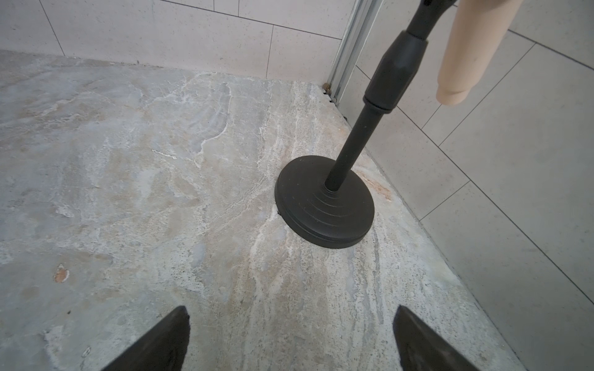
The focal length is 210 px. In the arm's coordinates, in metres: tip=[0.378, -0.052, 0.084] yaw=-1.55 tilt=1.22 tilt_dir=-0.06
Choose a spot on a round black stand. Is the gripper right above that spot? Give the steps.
Round black stand: at (324, 202)
Going straight down, the gripper lands at: (265, 347)
Error right in the picture ≈ 0.052 m
Error up in the picture ≈ 0.123 m
Picture right, in the arm's axes = (cos(yaw), sin(yaw)) = (cos(-1.55), sin(-1.55)) = (0.021, -1.000)
Picture up, in the arm's axes = (-sin(yaw), cos(yaw)) = (1.000, 0.021)
Move = error right * picture right + error up * picture up = 0.052 * (0.021, -1.000) + 0.123 * (1.000, 0.021) = (0.124, -0.049) m
Target = tip + move = (0.378, -0.052) + (0.124, -0.049) = (0.502, -0.101) m
Distance to move = sqrt(0.124^2 + (-0.049)^2) = 0.133 m
Lined up (within 0.02 m)? 0.133 >= 0.02, so no
